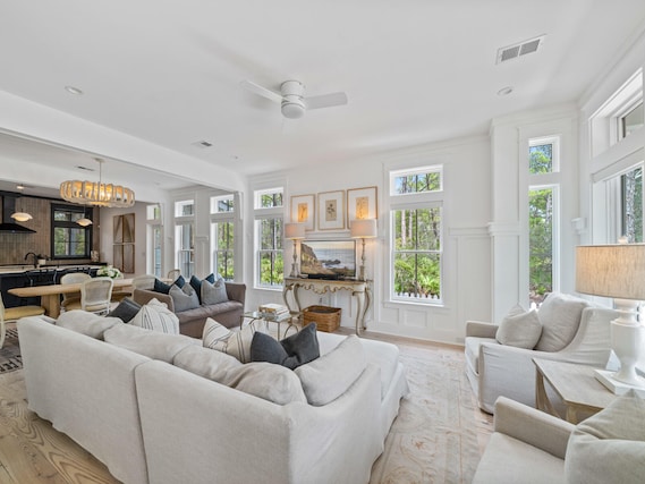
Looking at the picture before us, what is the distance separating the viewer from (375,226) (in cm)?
430

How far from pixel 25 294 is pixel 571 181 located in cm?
686

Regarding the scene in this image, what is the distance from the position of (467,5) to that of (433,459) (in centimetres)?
286

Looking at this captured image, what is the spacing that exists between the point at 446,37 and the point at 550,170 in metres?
2.21

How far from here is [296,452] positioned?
3.17 ft

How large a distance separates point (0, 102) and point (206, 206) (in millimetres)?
3852

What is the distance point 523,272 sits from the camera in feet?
10.7

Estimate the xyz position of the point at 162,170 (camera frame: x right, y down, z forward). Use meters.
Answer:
(-2.40, -1.07, 4.28)

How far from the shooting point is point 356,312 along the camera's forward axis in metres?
4.69

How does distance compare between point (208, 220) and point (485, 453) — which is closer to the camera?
point (485, 453)

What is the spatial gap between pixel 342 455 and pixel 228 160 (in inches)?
184

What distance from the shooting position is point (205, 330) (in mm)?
1812

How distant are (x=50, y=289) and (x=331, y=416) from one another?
15.9 ft

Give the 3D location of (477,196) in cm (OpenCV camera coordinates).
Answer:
(212, -62, 381)

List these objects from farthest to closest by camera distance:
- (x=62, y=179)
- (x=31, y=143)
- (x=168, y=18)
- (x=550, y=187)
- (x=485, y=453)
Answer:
(x=62, y=179)
(x=31, y=143)
(x=550, y=187)
(x=168, y=18)
(x=485, y=453)

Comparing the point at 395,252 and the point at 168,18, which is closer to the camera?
the point at 168,18

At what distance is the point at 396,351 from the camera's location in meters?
2.32

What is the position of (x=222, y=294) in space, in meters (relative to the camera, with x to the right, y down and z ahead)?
(-1.57, 0.82, 4.48)

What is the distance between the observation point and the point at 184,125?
349cm

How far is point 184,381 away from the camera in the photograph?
1228mm

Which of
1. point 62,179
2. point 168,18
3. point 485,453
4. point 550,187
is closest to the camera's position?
point 485,453

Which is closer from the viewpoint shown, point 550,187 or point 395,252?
point 550,187

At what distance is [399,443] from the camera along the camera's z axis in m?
1.91
